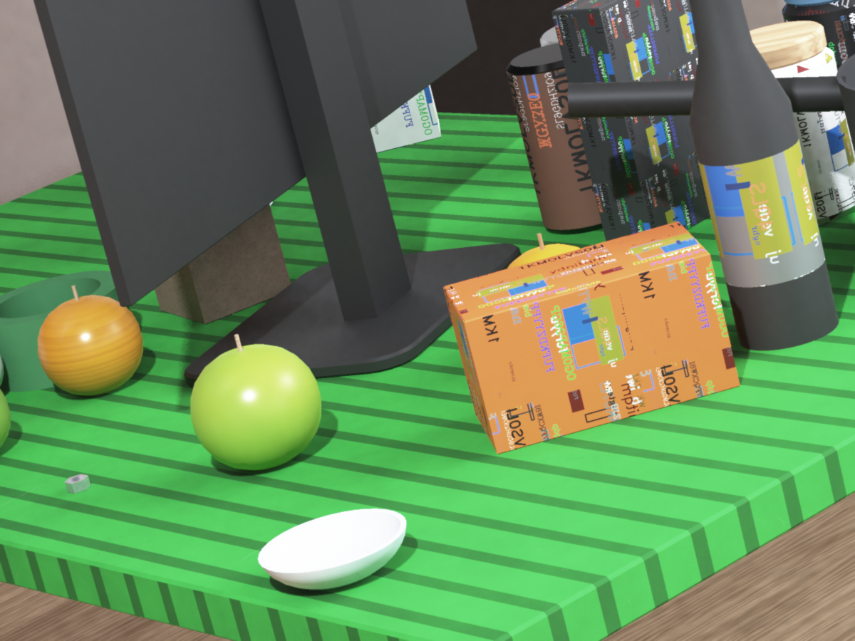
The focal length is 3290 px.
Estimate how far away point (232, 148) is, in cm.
206.4
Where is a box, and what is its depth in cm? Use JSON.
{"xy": [591, 336], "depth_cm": 186.3}
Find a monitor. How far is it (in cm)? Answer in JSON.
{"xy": [249, 131], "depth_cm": 208.4}
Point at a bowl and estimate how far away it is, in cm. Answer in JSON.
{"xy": [334, 548], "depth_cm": 177.6}
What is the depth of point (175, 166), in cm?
200.2
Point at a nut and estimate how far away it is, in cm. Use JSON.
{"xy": [77, 483], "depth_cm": 199.3}
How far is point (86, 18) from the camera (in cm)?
192.8
